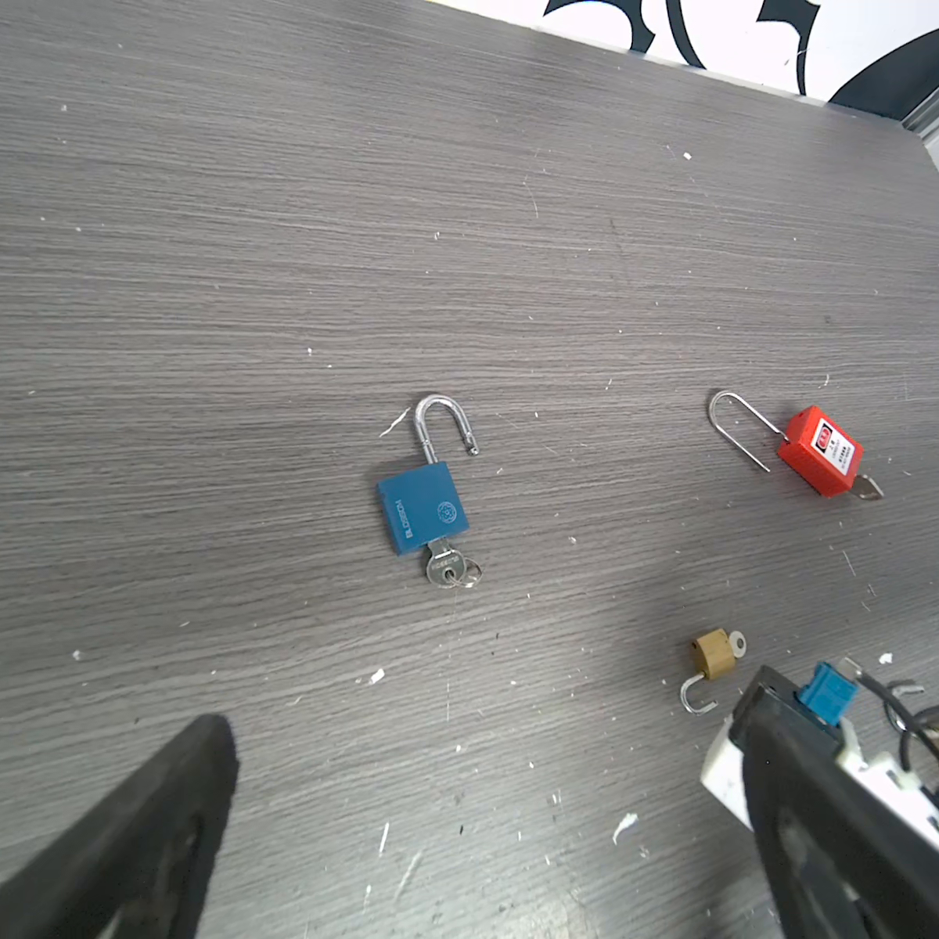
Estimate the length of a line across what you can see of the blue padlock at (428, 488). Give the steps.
True size ≈ 9.2 cm
Opposite edges: (426, 397), (430, 579)
Size in pixels = √((430 - 426)² + (579 - 397)²) = 182 px
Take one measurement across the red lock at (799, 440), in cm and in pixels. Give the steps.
True size ≈ 4.2 cm
Opposite edges: (789, 464), (814, 406)
Size in pixels = √((814 - 789)² + (464 - 406)²) = 63 px
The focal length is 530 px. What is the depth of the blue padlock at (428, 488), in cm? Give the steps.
Depth = focal length · true size / size in pixels = 530 · 9.2 / 182 = 26.8 cm
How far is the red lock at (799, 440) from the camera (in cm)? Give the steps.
Depth = focal length · true size / size in pixels = 530 · 4.2 / 63 = 35.3 cm
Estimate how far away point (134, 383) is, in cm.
24.4
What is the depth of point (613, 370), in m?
0.344
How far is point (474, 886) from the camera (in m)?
0.220
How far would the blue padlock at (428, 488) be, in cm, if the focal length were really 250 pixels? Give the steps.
Depth = focal length · true size / size in pixels = 250 · 9.2 / 182 = 12.6 cm
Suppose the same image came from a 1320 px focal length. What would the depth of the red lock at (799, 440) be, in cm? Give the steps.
Depth = focal length · true size / size in pixels = 1320 · 4.2 / 63 = 88.0 cm
